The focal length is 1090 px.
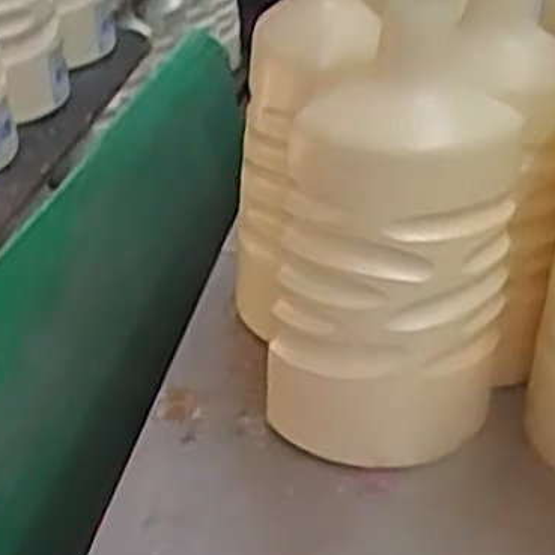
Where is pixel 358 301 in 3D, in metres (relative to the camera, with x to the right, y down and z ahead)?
(0.035, 0.011, 0.481)

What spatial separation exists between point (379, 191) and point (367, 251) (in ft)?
0.093

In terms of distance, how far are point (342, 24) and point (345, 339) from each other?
0.143 m

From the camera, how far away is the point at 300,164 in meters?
0.470

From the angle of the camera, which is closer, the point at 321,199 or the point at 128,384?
the point at 321,199

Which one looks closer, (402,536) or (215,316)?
(402,536)

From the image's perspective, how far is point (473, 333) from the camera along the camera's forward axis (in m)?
0.509

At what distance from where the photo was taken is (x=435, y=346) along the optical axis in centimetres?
49.3

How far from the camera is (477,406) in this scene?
54.3 centimetres

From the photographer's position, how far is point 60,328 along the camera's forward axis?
71.5 cm

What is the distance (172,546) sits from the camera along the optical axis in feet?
1.599

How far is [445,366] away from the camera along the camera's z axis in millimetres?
504

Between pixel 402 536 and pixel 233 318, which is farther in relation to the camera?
pixel 233 318

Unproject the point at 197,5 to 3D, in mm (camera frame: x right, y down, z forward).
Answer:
(-90, -300, 1220)

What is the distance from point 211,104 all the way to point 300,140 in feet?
1.508

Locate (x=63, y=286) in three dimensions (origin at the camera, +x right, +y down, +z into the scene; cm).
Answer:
(-14.8, 0.6, 74.5)

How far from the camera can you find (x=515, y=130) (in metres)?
0.476

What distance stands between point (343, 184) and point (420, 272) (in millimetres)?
52

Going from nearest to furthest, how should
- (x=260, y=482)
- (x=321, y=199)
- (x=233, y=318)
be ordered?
(x=321, y=199), (x=260, y=482), (x=233, y=318)

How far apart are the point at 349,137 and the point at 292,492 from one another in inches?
7.02

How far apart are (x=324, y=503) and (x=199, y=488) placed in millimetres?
61

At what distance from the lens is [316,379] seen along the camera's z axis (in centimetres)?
52.1

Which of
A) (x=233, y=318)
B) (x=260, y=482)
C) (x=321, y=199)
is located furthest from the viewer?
(x=233, y=318)
